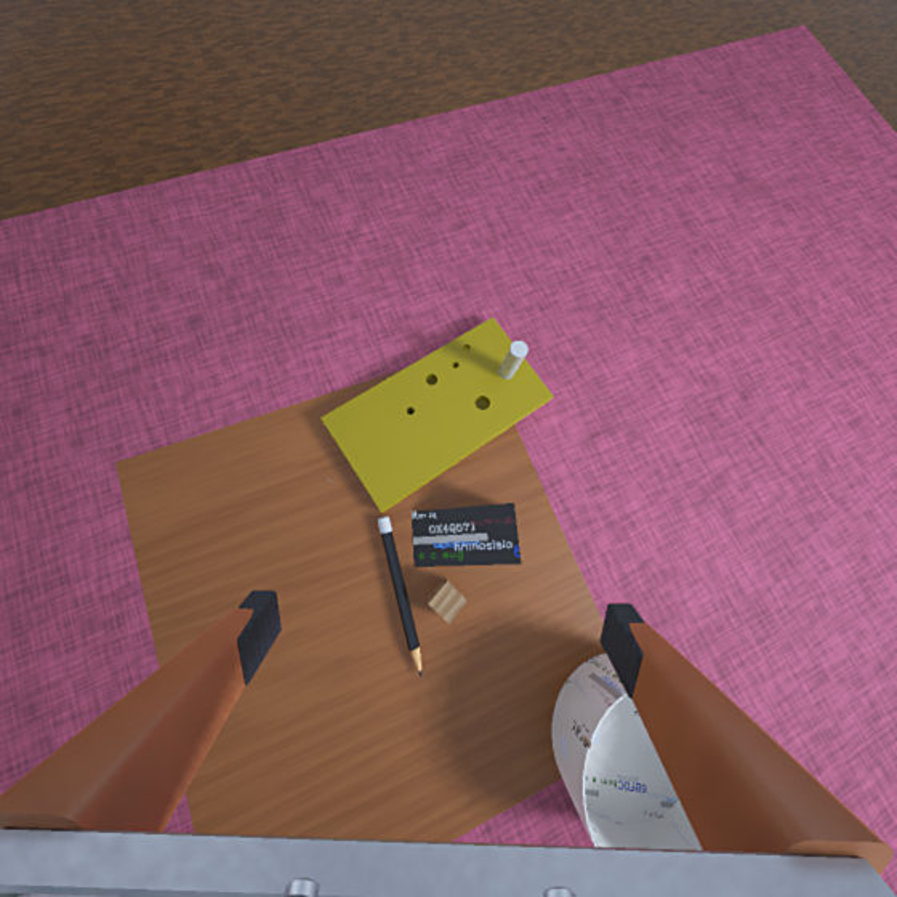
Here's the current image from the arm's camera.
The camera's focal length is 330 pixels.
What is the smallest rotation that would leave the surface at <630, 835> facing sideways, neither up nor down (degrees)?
~4 degrees

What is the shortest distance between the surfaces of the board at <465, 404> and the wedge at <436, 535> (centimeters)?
~1.4 cm

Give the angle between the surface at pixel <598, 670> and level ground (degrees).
~86 degrees

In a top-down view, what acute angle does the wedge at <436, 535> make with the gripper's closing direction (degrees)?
~6 degrees

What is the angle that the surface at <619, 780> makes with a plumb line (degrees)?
~90 degrees

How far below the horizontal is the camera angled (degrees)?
~77 degrees

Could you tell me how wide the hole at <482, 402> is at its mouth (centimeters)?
~1.5 cm

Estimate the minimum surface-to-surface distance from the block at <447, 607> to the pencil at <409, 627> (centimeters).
~1.6 cm

